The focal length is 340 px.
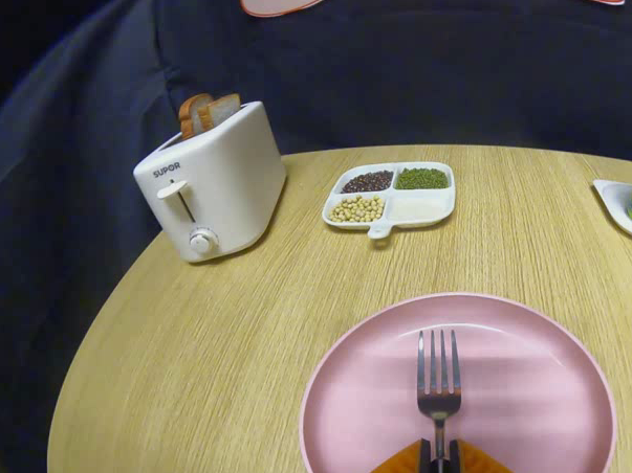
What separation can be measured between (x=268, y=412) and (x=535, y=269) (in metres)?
0.271

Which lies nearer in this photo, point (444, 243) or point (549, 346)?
point (549, 346)

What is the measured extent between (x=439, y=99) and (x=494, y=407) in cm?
58.9

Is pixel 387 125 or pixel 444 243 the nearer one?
pixel 444 243

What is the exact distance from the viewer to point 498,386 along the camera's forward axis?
7.17 inches

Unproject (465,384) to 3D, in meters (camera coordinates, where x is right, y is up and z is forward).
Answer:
(0.096, -0.114, 0.193)

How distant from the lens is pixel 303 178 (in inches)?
22.09

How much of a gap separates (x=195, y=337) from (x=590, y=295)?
14.80 inches

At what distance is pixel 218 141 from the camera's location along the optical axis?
340mm

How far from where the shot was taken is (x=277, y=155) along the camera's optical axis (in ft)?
1.675

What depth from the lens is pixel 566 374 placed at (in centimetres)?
16.6

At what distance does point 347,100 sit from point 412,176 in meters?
0.317

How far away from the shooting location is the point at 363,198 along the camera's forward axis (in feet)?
1.379

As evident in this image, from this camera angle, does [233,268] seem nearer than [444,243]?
No

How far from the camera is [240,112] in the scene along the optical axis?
1.352ft

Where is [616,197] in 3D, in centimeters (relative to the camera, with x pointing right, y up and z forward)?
(36.7, 8.3, 31.5)

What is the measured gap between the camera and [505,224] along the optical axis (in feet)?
1.083

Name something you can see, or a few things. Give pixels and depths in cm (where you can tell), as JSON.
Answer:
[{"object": "pink plate", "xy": [348, 386], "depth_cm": 21.5}, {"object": "fork", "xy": [439, 386]}, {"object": "wooden table", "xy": [202, 365], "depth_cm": 28.6}]
